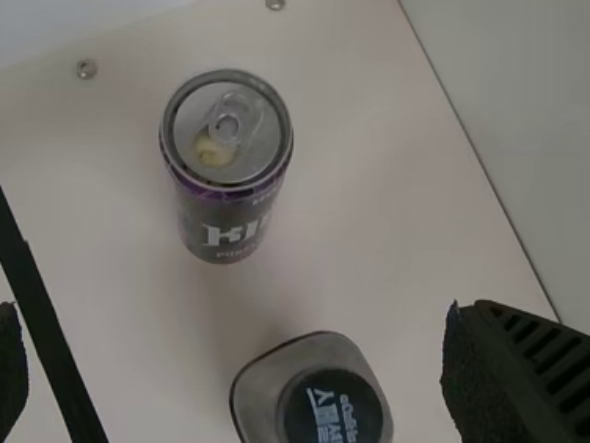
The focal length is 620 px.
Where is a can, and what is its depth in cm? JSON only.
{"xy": [226, 123], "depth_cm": 25.7}
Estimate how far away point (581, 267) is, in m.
0.38
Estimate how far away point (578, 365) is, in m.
0.09
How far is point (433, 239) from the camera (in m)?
0.42
